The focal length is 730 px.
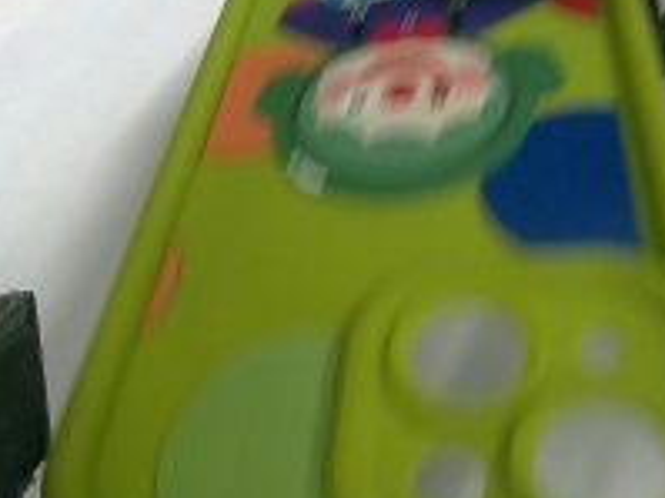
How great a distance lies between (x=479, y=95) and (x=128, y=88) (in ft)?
0.381

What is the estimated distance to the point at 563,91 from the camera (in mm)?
129

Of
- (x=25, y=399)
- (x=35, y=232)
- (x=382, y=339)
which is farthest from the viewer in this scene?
(x=35, y=232)

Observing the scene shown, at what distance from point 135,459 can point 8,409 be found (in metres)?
0.025

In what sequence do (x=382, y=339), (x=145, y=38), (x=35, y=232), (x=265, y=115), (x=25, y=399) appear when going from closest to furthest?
(x=25, y=399) → (x=382, y=339) → (x=265, y=115) → (x=35, y=232) → (x=145, y=38)

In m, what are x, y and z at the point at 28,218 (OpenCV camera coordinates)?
(-0.079, -0.008, 0.188)

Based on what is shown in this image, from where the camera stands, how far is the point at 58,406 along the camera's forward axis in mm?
168

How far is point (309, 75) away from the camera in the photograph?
144 mm

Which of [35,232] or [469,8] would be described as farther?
[35,232]

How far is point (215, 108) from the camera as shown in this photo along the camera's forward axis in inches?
5.65

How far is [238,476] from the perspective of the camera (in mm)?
97

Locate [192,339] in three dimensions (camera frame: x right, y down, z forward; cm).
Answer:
(-2.2, 1.4, 11.2)

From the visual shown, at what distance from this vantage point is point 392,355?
0.338 ft

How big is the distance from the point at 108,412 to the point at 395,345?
1.66 inches

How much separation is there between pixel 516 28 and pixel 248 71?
53 mm

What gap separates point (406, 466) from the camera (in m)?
0.095

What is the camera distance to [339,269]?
115mm

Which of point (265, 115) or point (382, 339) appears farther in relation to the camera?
point (265, 115)

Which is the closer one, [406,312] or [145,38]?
[406,312]

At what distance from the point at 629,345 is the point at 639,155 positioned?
35 millimetres

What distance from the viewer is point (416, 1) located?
0.498 ft

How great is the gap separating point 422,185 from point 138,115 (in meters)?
0.112

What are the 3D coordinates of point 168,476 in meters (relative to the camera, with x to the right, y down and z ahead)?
(-0.023, 0.031, 0.099)
